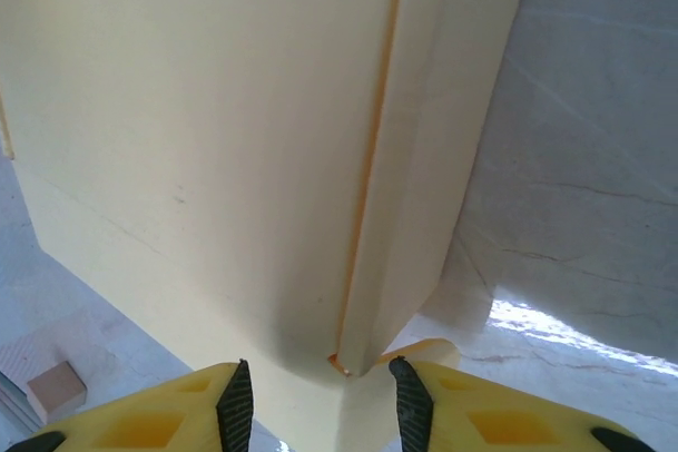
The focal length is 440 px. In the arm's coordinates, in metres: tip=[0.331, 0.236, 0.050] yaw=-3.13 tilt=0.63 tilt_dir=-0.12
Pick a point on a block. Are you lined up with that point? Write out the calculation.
Block: pixel (58, 391)
Spot straight below the gripper: (323, 384)
Offset right in the image ≈ -0.270 m
Offset up in the image ≈ -0.173 m
Image right, in the arm's axes = (cos(yaw), sin(yaw)) = (cos(-3.13), sin(-3.13)) = (-1.000, -0.012)
Image up, in the arm's axes = (-sin(yaw), cos(yaw)) = (0.012, -1.000)
Move = offset right × image right + offset up × image up = -0.270 × (-1.000, -0.012) + (-0.173) × (0.012, -1.000) = (0.268, 0.176) m
Target = tip + move = (0.331, 0.236) + (0.268, 0.176) = (0.599, 0.412) m
Length of the move = √(0.268² + 0.176²) = 0.321 m
Lined up (within 0.02 m)? 0.321 ≥ 0.02, so no
